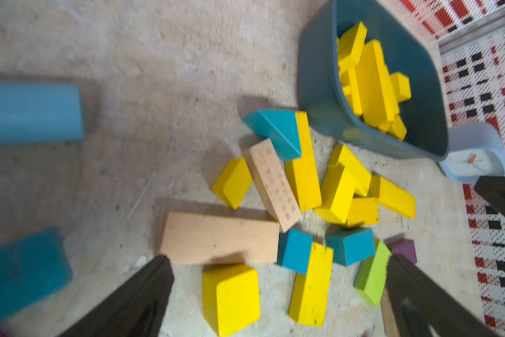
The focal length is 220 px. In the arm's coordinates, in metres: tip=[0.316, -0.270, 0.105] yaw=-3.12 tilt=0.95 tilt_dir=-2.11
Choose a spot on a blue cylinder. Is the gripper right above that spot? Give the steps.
Blue cylinder: pixel (15, 108)
Going straight down, the gripper lands at: (210, 244)
Offset right in the picture ≈ -0.104 m
Offset up in the picture ≈ 0.064 m
Picture right, in the arm's axes = (cos(yaw), sin(yaw)) = (cos(-3.12), sin(-3.12)) = (-1.000, -0.022)
Picture up, in the arm's axes = (-sin(yaw), cos(yaw)) = (0.022, -1.000)
Move = offset right × picture right + offset up × picture up = -0.104 × (-1.000, -0.022) + 0.064 × (0.022, -1.000) = (0.105, -0.062) m
Target = tip + move = (0.316, -0.270) + (0.105, -0.062) = (0.421, -0.332) m
Distance to move = √(0.105² + (-0.062)²) = 0.122 m
Lined up (within 0.02 m)? 0.122 ≥ 0.02, so no
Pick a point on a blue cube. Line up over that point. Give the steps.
Blue cube: pixel (295, 242)
Going straight down, the gripper lands at: (210, 244)
Offset right in the picture ≈ 0.076 m
Offset up in the picture ≈ -0.004 m
Picture right, in the arm's axes = (cos(yaw), sin(yaw)) = (cos(-3.12), sin(-3.12)) = (-1.000, -0.022)
Picture up, in the arm's axes = (-sin(yaw), cos(yaw)) = (0.022, -1.000)
Move = offset right × picture right + offset up × picture up = 0.076 × (-1.000, -0.022) + (-0.004) × (0.022, -1.000) = (-0.076, 0.002) m
Target = tip + move = (0.316, -0.270) + (-0.076, 0.002) = (0.240, -0.268) m
Distance to move = √((-0.076)² + 0.002²) = 0.076 m
Lined up to begin with (within 0.02 m)? 0.076 ≥ 0.02, so no
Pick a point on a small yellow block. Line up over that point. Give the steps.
Small yellow block: pixel (233, 183)
Going straight down, the gripper lands at: (210, 244)
Offset right in the picture ≈ 0.011 m
Offset up in the picture ≈ 0.039 m
Picture right, in the arm's axes = (cos(yaw), sin(yaw)) = (cos(-3.12), sin(-3.12)) = (-1.000, -0.022)
Picture up, in the arm's axes = (-sin(yaw), cos(yaw)) = (0.022, -1.000)
Move = offset right × picture right + offset up × picture up = 0.011 × (-1.000, -0.022) + 0.039 × (0.022, -1.000) = (-0.010, -0.039) m
Target = tip + move = (0.316, -0.270) + (-0.010, -0.039) = (0.306, -0.309) m
Distance to move = √((-0.010)² + (-0.039)²) = 0.040 m
Lined up to begin with (within 0.02 m)? 0.040 ≥ 0.02, so no
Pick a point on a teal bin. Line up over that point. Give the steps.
Teal bin: pixel (351, 7)
Going straight down, the gripper lands at: (210, 244)
Offset right in the picture ≈ 0.137 m
Offset up in the picture ≈ 0.240 m
Picture right, in the arm's axes = (cos(yaw), sin(yaw)) = (cos(-3.12), sin(-3.12)) = (-1.000, -0.022)
Picture up, in the arm's axes = (-sin(yaw), cos(yaw)) = (0.022, -1.000)
Move = offset right × picture right + offset up × picture up = 0.137 × (-1.000, -0.022) + 0.240 × (0.022, -1.000) = (-0.132, -0.243) m
Target = tip + move = (0.316, -0.270) + (-0.132, -0.243) = (0.184, -0.513) m
Distance to move = √((-0.132)² + (-0.243)²) = 0.277 m
Lined up to begin with (within 0.02 m)? 0.277 ≥ 0.02, so no
